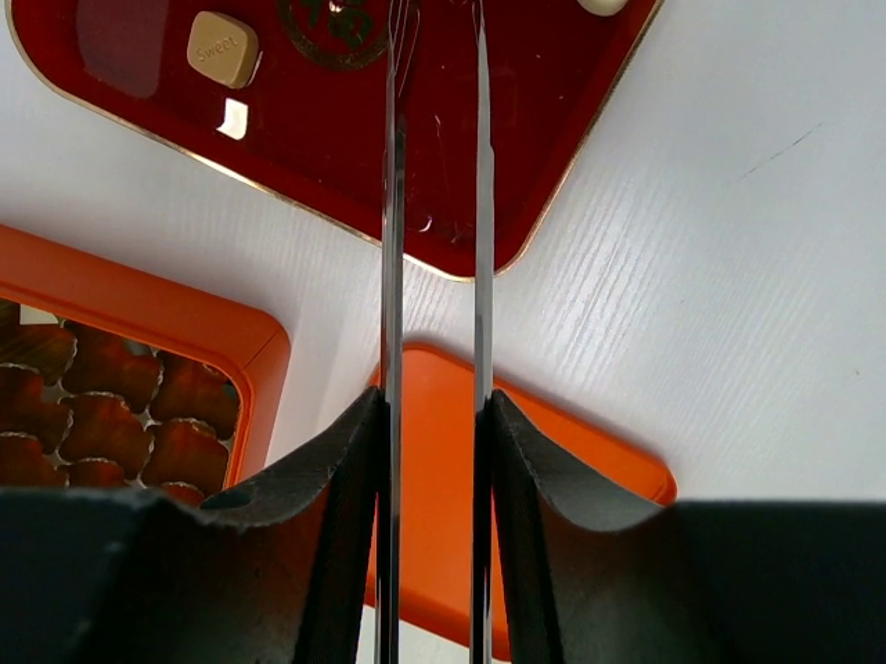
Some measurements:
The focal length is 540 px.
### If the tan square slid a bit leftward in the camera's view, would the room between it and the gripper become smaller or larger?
larger

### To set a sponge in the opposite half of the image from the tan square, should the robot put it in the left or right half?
right

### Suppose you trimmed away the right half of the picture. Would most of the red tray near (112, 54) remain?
yes

